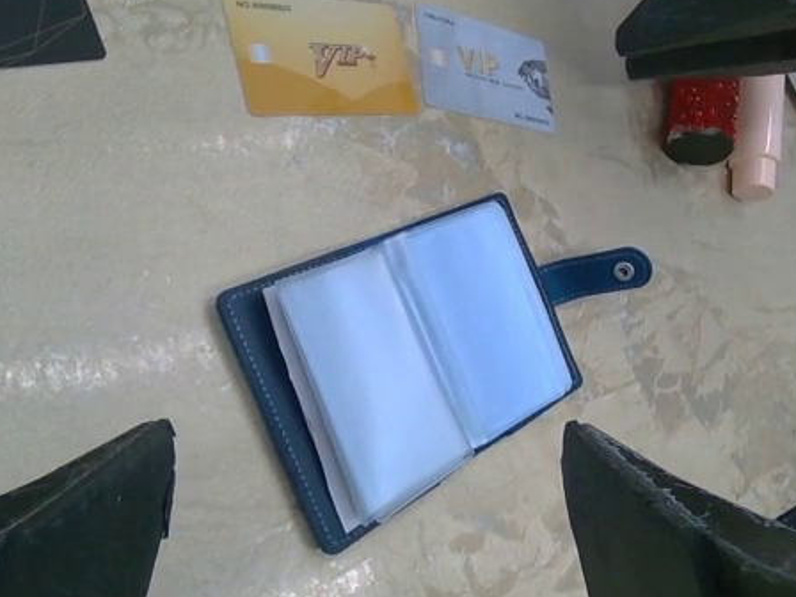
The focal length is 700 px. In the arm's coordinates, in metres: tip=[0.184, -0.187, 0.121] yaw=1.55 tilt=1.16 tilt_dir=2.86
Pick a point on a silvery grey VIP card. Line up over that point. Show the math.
Silvery grey VIP card: at (485, 71)
Going straight down, the gripper lands at: (208, 458)
Gap right in the image ≈ 0.127 m
Gap up in the image ≈ 0.196 m
Image right, in the arm's axes = (cos(yaw), sin(yaw)) = (cos(1.55), sin(1.55)) = (0.021, 1.000)
Image up, in the arm's axes = (-sin(yaw), cos(yaw)) = (-1.000, 0.021)
Move = gap right × image right + gap up × image up = 0.127 × (0.021, 1.000) + 0.196 × (-1.000, 0.021) = (-0.193, 0.131) m
New position = tip + move = (0.184, -0.187) + (-0.193, 0.131) = (-0.009, -0.056) m
Distance to move = √((-0.193)² + 0.131²) = 0.233 m
Lined up before moving (within 0.02 m)? 0.233 ≥ 0.02, so no
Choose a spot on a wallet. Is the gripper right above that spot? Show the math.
Wallet: at (395, 352)
Going straight down, the gripper lands at: (208, 458)
Gap right in the image ≈ 0.068 m
Gap up in the image ≈ 0.042 m
Image right, in the arm's axes = (cos(yaw), sin(yaw)) = (cos(1.55), sin(1.55)) = (0.021, 1.000)
Image up, in the arm's axes = (-sin(yaw), cos(yaw)) = (-1.000, 0.021)
Move = gap right × image right + gap up × image up = 0.068 × (0.021, 1.000) + 0.042 × (-1.000, 0.021) = (-0.041, 0.069) m
New position = tip + move = (0.184, -0.187) + (-0.041, 0.069) = (0.143, -0.118) m
Distance to move = √((-0.041)² + 0.069²) = 0.080 m
Lined up (within 0.02 m)? 0.080 ≥ 0.02, so no
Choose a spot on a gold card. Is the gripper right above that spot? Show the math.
Gold card: at (315, 57)
Going straight down, the gripper lands at: (208, 458)
Gap right in the image ≈ 0.033 m
Gap up in the image ≈ 0.168 m
Image right, in the arm's axes = (cos(yaw), sin(yaw)) = (cos(1.55), sin(1.55)) = (0.021, 1.000)
Image up, in the arm's axes = (-sin(yaw), cos(yaw)) = (-1.000, 0.021)
Move = gap right × image right + gap up × image up = 0.033 × (0.021, 1.000) + 0.168 × (-1.000, 0.021) = (-0.167, 0.037) m
New position = tip + move = (0.184, -0.187) + (-0.167, 0.037) = (0.017, -0.150) m
Distance to move = √((-0.167)² + 0.037²) = 0.171 m
Lined up (within 0.02 m)? 0.171 ≥ 0.02, so no
